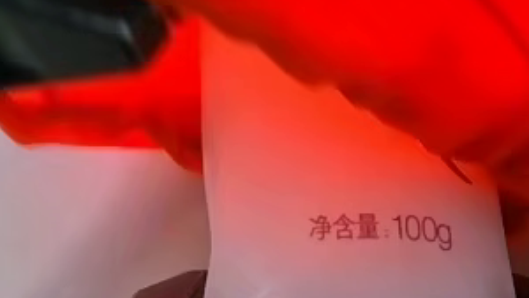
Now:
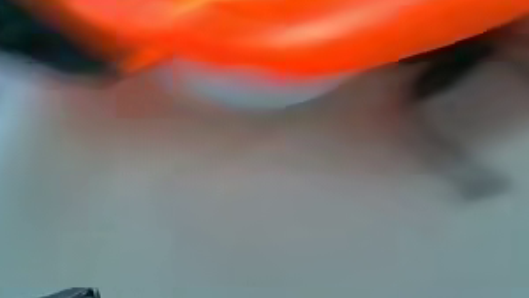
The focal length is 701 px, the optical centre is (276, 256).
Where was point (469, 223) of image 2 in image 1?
out of view
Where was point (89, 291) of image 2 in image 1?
on the gripper
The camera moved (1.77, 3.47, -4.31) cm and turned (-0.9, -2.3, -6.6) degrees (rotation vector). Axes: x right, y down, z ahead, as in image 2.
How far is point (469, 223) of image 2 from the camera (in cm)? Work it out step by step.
In image 1: out of view, so can't triangulate
Depth ≈ 14.2 cm
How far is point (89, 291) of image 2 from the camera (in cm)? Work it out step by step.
In image 1: it moves with the camera, so can't triangulate
Depth ≈ 9.9 cm
